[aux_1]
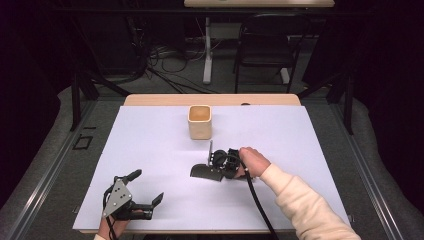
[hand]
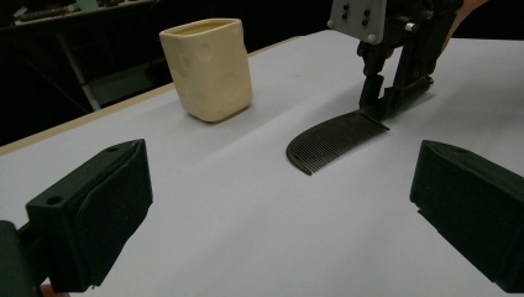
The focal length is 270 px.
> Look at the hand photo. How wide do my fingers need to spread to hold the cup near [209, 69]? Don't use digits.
ten centimetres
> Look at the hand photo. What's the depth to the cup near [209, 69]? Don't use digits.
thirty-one centimetres
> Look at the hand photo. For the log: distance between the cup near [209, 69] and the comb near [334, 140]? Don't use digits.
sixteen centimetres
